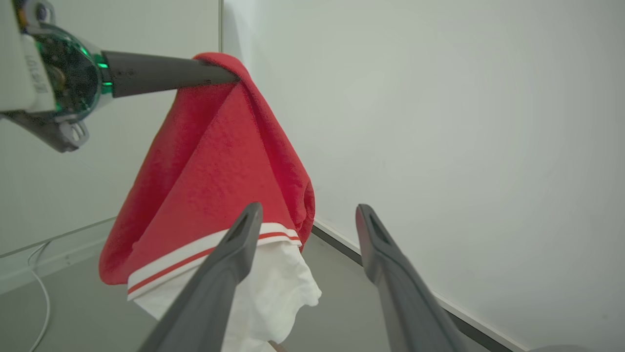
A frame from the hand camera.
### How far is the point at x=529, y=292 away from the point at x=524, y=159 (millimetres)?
316 mm

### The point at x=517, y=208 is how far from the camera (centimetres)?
50.3 cm

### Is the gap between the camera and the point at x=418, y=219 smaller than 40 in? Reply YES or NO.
YES

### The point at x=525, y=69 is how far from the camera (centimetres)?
43.0 cm

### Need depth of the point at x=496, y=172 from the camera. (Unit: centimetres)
51.2 cm

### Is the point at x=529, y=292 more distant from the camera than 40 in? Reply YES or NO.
NO

